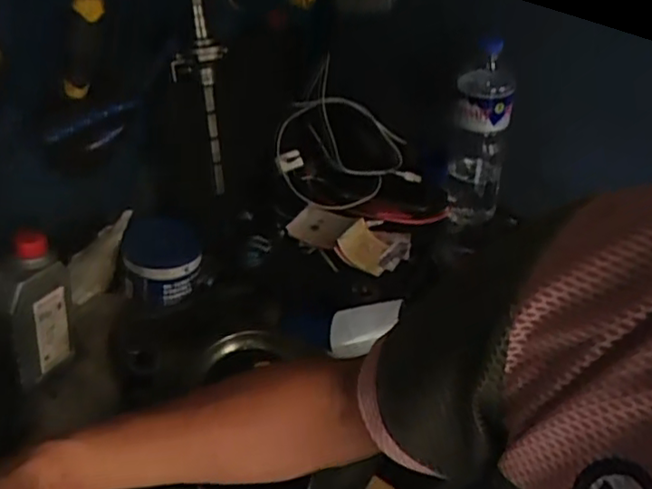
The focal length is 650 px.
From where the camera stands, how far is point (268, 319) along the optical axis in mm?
856

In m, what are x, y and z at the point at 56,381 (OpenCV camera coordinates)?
(-0.314, 0.160, 0.754)

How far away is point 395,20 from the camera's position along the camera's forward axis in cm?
83.8

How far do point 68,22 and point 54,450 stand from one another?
1.291 feet

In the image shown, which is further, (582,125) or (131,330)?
(582,125)

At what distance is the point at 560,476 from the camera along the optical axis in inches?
10.35

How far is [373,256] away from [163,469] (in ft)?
1.565

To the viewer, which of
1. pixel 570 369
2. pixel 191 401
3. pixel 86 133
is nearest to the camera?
pixel 570 369

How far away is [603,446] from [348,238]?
663 millimetres

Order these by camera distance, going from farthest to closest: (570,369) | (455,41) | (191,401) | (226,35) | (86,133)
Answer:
(455,41) > (226,35) > (86,133) > (191,401) > (570,369)

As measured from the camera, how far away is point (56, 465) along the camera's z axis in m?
0.468

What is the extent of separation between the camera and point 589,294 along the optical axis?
256 mm

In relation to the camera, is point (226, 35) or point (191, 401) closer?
point (191, 401)

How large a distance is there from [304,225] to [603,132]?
50.2 cm

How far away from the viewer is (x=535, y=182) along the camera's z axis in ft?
3.420

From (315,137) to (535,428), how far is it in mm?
828

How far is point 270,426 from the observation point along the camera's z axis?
480mm

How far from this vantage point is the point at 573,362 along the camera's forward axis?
0.834 ft

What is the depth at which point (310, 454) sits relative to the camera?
1.630 feet

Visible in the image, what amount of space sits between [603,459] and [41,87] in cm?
60.1

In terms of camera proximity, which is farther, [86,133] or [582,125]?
[582,125]

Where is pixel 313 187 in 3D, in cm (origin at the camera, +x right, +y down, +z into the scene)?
(-2.0, -9.4, 107.4)

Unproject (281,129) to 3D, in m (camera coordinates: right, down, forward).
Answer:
(-0.068, -0.174, 0.984)
